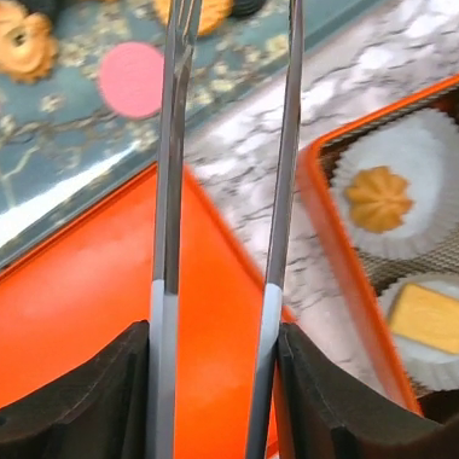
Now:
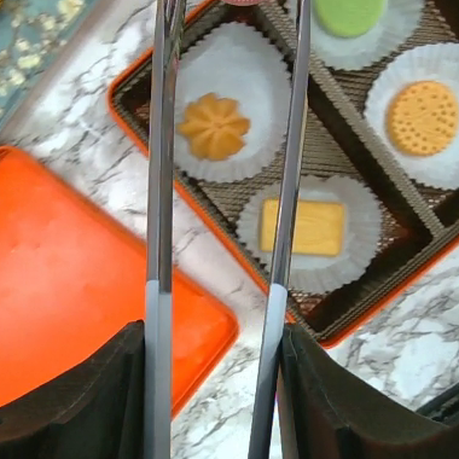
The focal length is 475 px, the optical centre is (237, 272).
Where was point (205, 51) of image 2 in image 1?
[395, 127]
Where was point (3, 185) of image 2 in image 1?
[154, 194]
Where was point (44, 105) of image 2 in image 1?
[220, 130]
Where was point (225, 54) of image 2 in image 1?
[411, 135]
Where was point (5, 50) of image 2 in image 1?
[203, 68]
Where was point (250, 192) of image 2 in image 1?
[399, 273]
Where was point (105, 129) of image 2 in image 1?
[271, 170]
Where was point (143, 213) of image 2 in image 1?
hidden
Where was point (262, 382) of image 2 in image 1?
moved
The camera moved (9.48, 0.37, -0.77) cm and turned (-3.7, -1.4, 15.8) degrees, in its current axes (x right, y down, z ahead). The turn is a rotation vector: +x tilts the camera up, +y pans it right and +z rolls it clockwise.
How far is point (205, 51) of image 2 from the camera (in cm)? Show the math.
Same point in image 1: (395, 127)
Lens distortion: small
Without the rotation = (395, 127) rotated by (3.7, 1.4, -15.8) degrees = (361, 51)
Parallax in x = 361 - 205 = 156 px
Pixels from centre = 361 - 237 = 124 px
Depth = (focal length * move right - pixels from centre * move ahead) / parallax = (475 * 9.48 - 124 * (-0.77)) / 156 = (4503 - (-95.48)) / 156 = 4598.48 / 156 = 29.5 cm
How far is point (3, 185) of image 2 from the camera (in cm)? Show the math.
Same point in image 1: (154, 194)
Lens distortion: small
Without the rotation = (154, 194) rotated by (3.7, 1.4, -15.8) degrees = (143, 187)
Parallax in x = 143 - 3 = 140 px
Pixels from centre = 143 - 237 = -94 px
Depth = (focal length * move right - pixels from centre * move ahead) / parallax = (475 * 9.48 - (-94) * (-0.77)) / 140 = (4503 - 72.38) / 140 = 4430.62 / 140 = 31.6 cm
